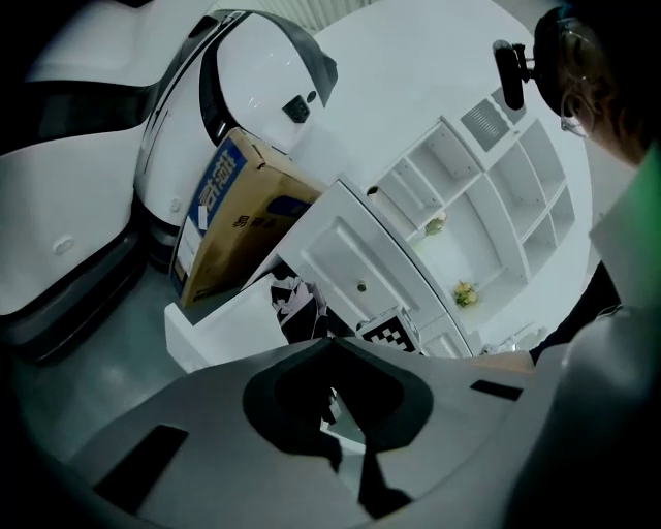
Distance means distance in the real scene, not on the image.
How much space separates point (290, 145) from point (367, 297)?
2.531 feet

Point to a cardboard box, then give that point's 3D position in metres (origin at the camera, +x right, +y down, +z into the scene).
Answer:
(243, 213), at (-0.222, -0.125, 0.352)

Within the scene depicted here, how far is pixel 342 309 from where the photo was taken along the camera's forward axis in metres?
0.389

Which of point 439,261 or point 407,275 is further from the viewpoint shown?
point 439,261

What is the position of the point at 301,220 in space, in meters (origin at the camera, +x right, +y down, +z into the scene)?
(-0.069, -0.097, 0.345)

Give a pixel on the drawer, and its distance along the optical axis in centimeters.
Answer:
(222, 320), 29.6 centimeters

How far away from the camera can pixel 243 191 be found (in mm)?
297

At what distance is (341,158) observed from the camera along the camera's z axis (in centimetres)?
83.9

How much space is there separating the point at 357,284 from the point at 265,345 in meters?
0.280

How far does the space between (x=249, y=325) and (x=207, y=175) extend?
403 millimetres

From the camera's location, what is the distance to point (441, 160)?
2.245 ft

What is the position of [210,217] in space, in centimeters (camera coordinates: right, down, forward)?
(-30.8, -11.6, 33.0)

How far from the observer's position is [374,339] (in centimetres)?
18.1

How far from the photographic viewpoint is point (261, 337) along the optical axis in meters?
0.359

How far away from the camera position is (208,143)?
0.336m

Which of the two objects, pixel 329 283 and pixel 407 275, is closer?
pixel 407 275

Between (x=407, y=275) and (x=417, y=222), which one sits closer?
(x=407, y=275)

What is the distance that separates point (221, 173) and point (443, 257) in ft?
3.779

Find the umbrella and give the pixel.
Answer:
(298, 302)

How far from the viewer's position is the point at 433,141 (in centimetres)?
60.7
